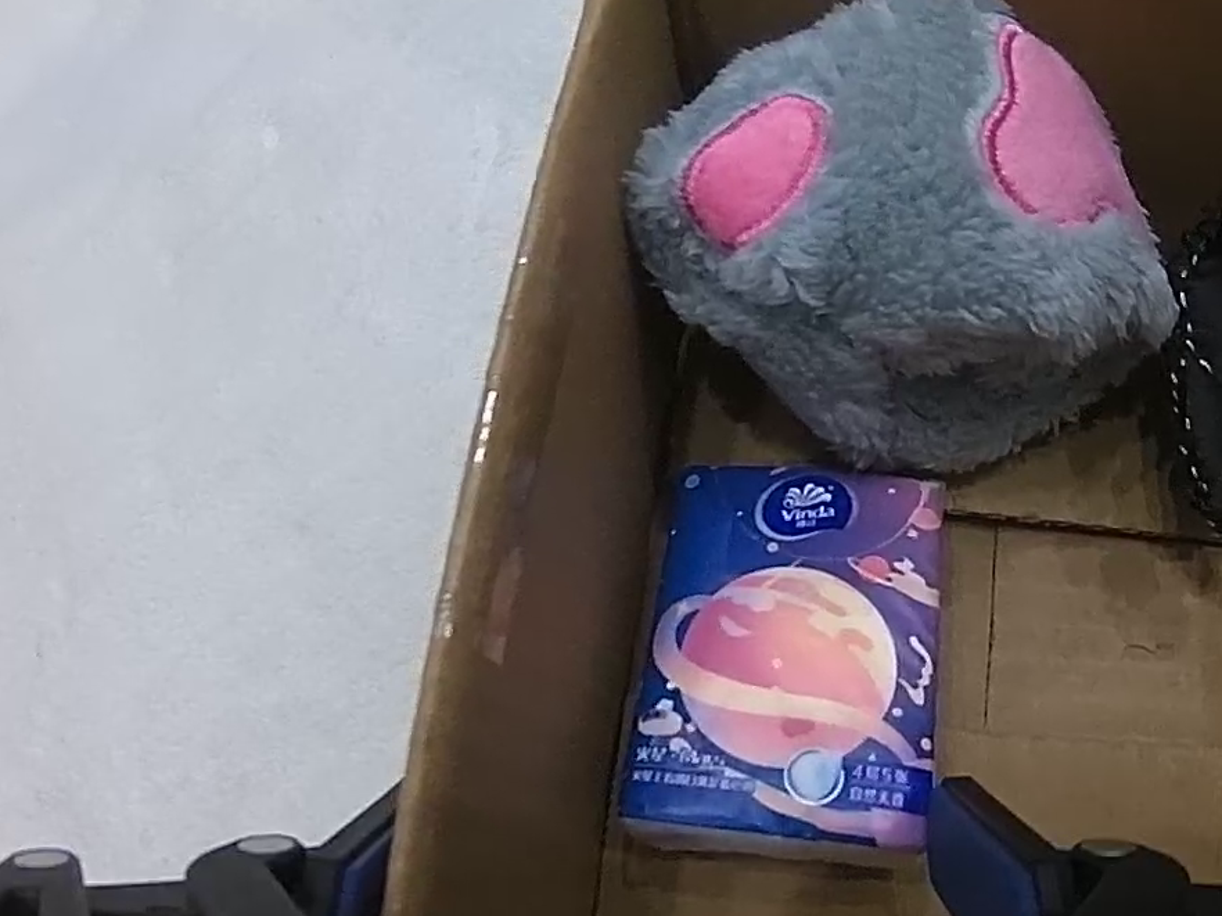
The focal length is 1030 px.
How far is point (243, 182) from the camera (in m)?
0.262
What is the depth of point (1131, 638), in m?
0.192
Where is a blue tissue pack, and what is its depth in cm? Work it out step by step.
Pixel: (790, 679)
Opposite edges: (647, 650), (937, 669)
Size in pixels = sqrt((937 - 647)**2 + (669 - 650)**2) = 291 px
Actual size ~ 4.9 cm
Depth = focal length * actual size / size in pixels = 1030 * 4.9 / 291 = 17.3 cm
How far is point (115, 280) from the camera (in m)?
0.258
